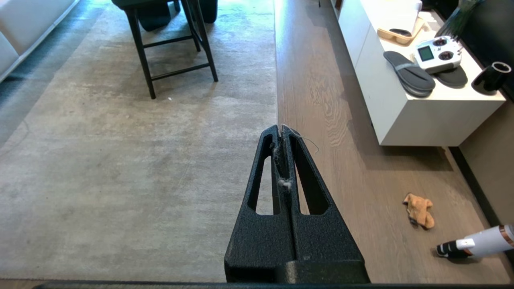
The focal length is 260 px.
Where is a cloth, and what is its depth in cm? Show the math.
Pixel: (419, 210)
Endpoints: (415, 224), (424, 197)
Apparent size = √((424 − 415)² + (224 − 197)²) = 28 px
Real size ≈ 12.0 cm
Depth = focal length × real size / apparent size = 260 × 12.0 / 28 = 111.4 cm
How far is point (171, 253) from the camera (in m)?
1.043
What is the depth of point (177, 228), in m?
1.105
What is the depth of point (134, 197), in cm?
118.7
